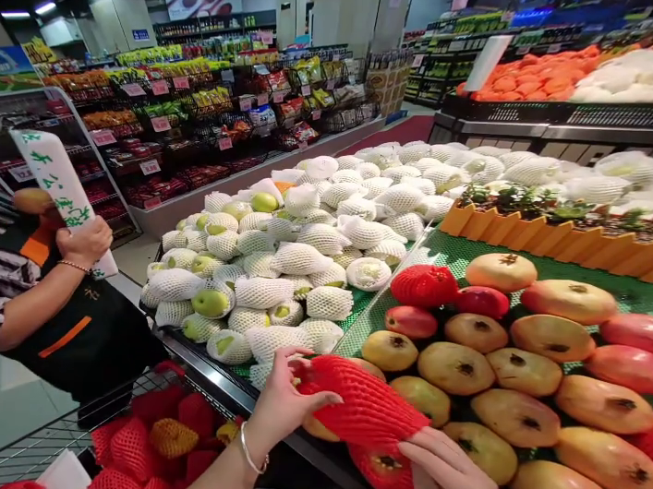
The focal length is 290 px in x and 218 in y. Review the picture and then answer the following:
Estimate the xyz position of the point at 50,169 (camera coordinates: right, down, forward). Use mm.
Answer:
(-520, -196, 448)

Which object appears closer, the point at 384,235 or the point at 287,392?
the point at 287,392

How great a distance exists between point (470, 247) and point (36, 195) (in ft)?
3.21

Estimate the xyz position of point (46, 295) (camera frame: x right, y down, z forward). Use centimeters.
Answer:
(-54.2, 13.0, 43.5)

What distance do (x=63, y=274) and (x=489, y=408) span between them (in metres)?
0.79

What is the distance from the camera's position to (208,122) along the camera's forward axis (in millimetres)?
2549

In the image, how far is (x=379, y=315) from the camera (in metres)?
0.64

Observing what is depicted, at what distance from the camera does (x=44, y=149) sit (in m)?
0.43

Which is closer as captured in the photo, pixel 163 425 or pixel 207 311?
pixel 207 311

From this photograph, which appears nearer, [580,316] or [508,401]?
[508,401]

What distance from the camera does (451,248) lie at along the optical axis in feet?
2.55

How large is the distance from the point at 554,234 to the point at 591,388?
0.36m

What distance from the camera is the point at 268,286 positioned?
581mm

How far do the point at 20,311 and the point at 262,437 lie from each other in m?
0.51

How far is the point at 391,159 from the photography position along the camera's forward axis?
1173mm

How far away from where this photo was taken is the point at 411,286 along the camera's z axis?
23.03 inches

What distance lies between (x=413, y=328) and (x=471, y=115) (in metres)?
2.69

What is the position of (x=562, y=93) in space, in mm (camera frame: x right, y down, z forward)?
(1345, -1196, 2356)

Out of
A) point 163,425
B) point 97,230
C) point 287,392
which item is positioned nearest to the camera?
point 287,392

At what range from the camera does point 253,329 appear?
21.07 inches

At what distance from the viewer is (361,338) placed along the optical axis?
58.4 cm

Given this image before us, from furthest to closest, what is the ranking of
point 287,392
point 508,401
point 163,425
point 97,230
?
point 163,425
point 97,230
point 508,401
point 287,392

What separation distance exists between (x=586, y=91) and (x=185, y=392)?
2921mm
